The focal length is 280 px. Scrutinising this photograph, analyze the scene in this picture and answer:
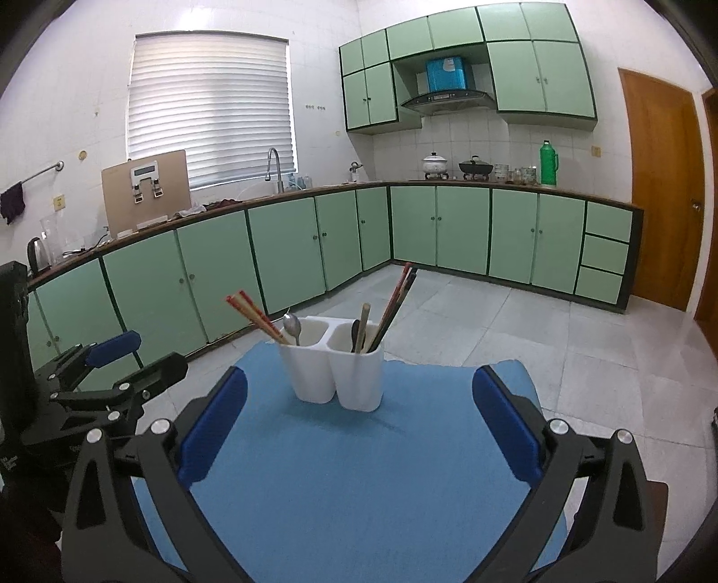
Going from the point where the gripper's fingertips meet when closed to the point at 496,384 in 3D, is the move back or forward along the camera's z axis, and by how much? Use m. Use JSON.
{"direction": "back", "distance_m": 0.035}

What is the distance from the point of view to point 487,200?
1797mm

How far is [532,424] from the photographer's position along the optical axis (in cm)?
7.2

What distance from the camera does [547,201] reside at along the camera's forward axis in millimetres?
1486

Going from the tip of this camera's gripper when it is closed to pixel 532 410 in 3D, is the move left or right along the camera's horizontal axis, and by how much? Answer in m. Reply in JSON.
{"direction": "right", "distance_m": 0.060}

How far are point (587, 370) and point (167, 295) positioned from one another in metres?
2.162

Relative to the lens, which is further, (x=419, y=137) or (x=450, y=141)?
(x=419, y=137)

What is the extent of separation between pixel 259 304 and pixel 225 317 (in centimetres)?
23.9

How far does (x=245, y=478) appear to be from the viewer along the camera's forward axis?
280mm

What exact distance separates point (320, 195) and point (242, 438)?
5.528ft

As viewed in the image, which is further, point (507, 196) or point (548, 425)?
point (507, 196)

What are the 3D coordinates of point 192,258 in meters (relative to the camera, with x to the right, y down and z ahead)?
(-0.884, -0.184, 1.245)

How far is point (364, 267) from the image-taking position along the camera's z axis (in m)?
2.307

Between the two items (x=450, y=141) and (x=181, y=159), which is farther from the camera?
(x=450, y=141)

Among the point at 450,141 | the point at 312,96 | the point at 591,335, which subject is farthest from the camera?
the point at 450,141

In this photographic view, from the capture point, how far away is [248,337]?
1.566 metres

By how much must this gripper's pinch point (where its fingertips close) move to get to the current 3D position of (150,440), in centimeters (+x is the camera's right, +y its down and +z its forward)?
(-6.7, 1.0, -7.2)

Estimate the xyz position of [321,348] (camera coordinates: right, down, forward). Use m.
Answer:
(-0.050, 0.071, 0.347)

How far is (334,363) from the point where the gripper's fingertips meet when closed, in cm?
23.3

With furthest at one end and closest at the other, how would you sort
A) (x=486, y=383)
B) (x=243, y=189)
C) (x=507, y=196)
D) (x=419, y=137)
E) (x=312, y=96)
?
(x=419, y=137)
(x=312, y=96)
(x=243, y=189)
(x=507, y=196)
(x=486, y=383)

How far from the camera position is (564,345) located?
1185 millimetres

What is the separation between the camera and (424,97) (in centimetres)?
181.6

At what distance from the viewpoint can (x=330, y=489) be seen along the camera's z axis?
0.270 metres

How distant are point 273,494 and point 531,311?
1797 mm

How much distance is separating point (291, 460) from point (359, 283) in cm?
194.8

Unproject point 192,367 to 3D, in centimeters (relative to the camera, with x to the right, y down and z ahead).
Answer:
(-94.5, 41.3, 129.8)

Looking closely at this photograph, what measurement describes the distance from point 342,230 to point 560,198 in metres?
1.603
